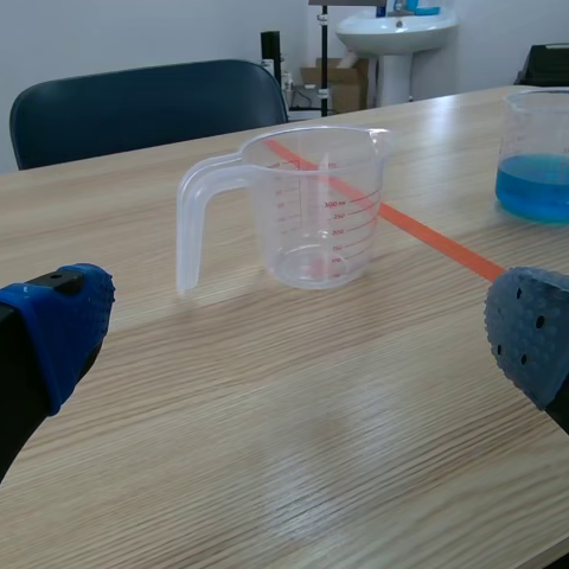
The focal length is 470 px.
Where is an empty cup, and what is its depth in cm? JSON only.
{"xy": [317, 208], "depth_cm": 26.6}
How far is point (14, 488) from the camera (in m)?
0.194
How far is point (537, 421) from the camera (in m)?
0.206
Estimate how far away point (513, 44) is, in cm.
224.0
